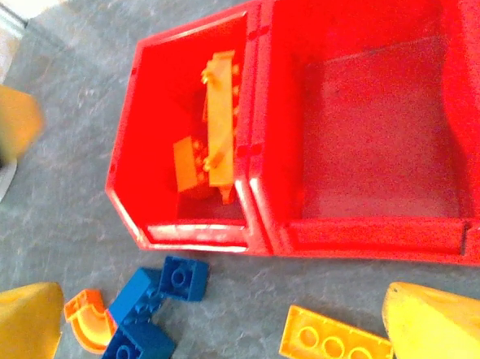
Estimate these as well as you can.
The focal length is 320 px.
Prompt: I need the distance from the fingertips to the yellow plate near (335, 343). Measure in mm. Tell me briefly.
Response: About 143 mm from the yellow plate near (335, 343).

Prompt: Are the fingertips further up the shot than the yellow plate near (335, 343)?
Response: Yes.

